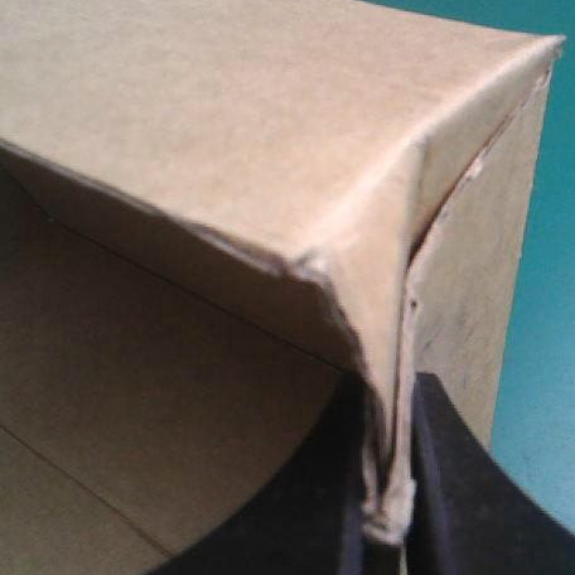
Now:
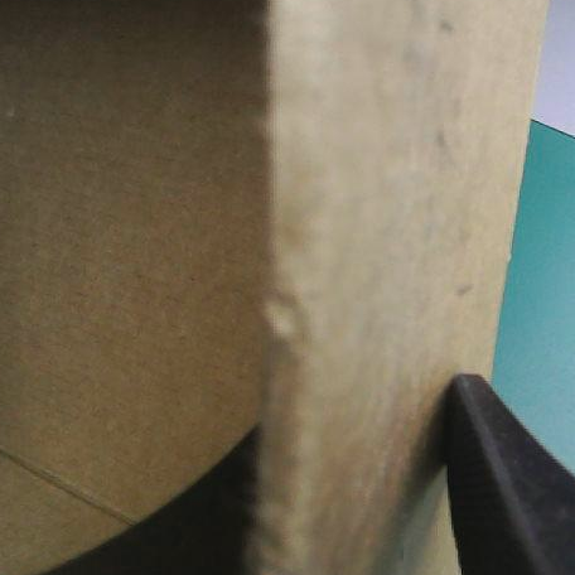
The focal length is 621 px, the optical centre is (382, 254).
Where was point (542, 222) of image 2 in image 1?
out of view
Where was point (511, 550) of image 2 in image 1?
on the gripper
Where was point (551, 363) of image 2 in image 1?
out of view
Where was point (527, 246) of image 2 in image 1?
out of view
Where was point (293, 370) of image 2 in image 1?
moved
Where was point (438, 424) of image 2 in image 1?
moved
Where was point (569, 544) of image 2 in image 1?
on the gripper
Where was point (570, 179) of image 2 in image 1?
out of view
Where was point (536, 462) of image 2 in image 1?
on the gripper
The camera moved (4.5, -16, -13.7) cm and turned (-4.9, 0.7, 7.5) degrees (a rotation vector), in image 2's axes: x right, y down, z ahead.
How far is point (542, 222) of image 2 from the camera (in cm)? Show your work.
In image 1: out of view, so can't triangulate
Estimated depth ~ 55.0 cm
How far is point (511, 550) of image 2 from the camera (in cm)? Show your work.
In image 1: it moves with the camera, so can't triangulate
Estimated depth ~ 7.2 cm
